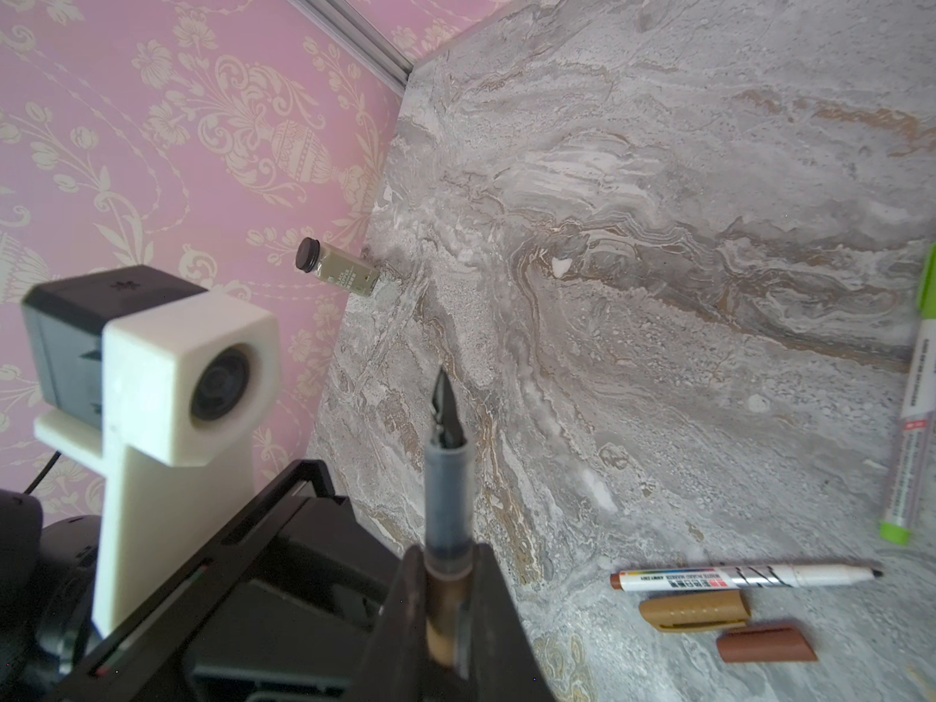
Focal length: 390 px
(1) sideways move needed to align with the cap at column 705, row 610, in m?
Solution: Around 0.146 m to the right.
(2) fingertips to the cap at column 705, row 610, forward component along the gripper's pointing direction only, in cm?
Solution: The cap at column 705, row 610: 7.1 cm.
